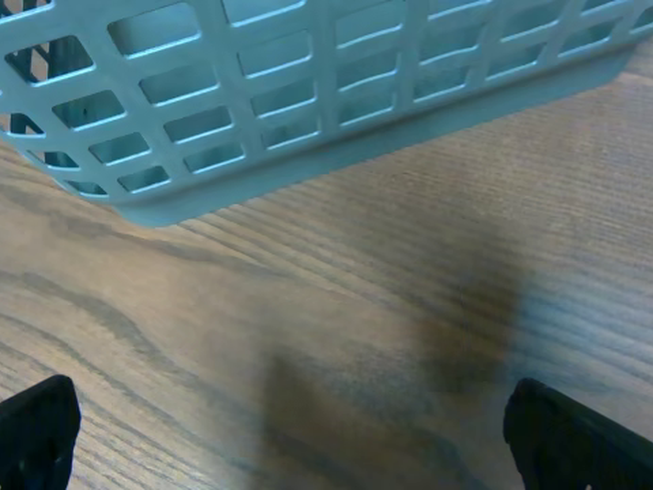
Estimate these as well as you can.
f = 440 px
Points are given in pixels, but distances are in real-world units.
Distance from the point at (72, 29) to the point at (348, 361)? 0.159 m
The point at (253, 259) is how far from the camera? 0.225 m
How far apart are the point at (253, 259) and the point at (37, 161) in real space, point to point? 0.106 m
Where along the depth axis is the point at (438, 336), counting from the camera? 0.198 m
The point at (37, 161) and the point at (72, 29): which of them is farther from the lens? The point at (37, 161)
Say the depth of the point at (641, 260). 0.208 m
